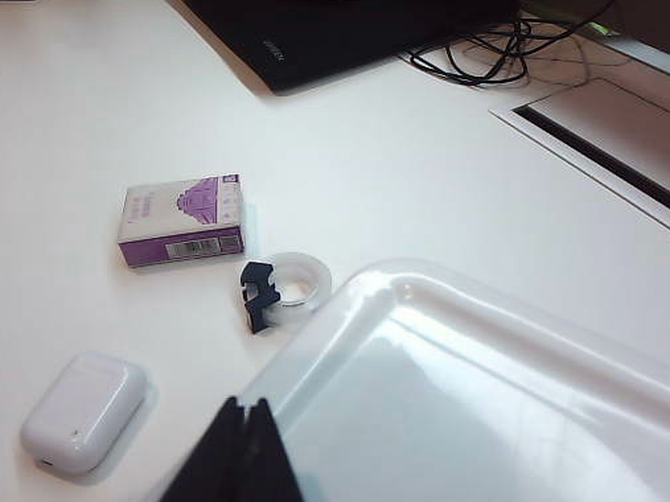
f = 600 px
the box near x=186, y=218 long side ... 2.9 in.
viewer distance to the tape roll ... 13.5 in.
estimated depth of the white tray ... 11.2 in.
